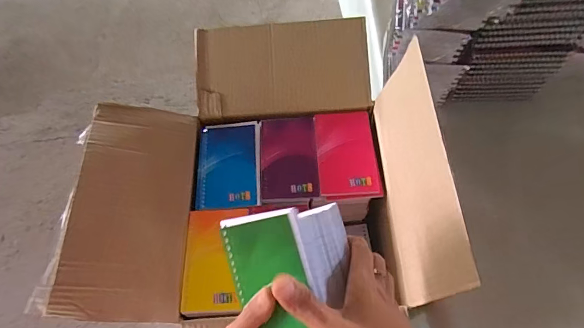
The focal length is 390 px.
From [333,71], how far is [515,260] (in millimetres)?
363

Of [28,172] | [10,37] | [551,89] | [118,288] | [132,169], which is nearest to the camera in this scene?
[118,288]

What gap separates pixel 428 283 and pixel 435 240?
52mm

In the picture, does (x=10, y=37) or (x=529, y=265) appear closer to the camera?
(x=529, y=265)

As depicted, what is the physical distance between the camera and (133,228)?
486mm

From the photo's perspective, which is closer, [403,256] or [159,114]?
[403,256]

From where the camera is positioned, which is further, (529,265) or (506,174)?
(506,174)

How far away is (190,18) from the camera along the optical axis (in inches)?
70.08

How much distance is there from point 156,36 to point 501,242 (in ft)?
5.50

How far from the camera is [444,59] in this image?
0.52 meters

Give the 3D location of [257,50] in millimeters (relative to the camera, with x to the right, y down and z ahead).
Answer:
(-52, -174, 595)

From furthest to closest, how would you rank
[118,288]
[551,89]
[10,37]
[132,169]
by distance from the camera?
1. [10,37]
2. [551,89]
3. [132,169]
4. [118,288]

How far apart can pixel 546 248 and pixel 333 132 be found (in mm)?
319

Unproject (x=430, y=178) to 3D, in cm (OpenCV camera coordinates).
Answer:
(15.0, 1.6, 42.3)

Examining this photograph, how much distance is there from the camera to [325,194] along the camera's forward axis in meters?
0.54

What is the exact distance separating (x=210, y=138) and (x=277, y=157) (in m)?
0.10

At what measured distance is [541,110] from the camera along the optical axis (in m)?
0.63

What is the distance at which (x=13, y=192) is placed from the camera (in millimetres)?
1389

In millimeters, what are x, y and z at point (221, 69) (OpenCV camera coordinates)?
(-108, -144, 594)

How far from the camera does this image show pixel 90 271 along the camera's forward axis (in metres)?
0.46

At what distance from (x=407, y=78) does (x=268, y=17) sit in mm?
1429

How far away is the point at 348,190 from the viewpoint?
0.54 m

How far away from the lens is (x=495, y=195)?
552mm
